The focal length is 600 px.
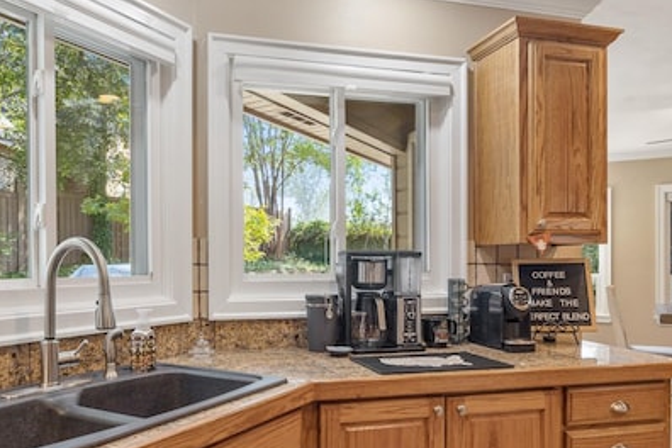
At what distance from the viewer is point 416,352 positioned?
2.21 m

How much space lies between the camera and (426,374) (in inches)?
71.3

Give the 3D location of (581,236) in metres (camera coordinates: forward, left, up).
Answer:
(2.56, -1.02, -0.06)

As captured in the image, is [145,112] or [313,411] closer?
[313,411]

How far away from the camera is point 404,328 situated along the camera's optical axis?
2251 mm

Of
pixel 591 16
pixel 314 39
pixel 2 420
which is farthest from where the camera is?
pixel 591 16

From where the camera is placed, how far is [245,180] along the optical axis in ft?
7.91

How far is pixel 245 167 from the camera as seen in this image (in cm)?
242

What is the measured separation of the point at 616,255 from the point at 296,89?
17.0 feet

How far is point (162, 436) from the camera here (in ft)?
3.68

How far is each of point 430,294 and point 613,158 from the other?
4.84 metres

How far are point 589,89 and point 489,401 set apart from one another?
1.39 metres

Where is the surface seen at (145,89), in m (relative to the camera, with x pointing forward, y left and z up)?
(2.18, 0.70, 0.49)

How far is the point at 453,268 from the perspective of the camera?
2628mm

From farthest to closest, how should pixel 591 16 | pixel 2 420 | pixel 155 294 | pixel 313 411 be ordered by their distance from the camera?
pixel 591 16, pixel 155 294, pixel 313 411, pixel 2 420

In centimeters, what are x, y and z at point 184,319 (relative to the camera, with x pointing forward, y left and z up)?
(212, 55, -35)

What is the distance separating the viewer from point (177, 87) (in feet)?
7.20

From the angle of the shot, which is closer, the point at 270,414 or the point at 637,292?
the point at 270,414

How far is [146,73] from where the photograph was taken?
2184 mm

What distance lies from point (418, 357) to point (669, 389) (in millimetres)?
852

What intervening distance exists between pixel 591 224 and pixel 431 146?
0.74m

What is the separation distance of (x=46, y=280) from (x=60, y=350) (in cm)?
28

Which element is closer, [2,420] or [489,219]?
[2,420]
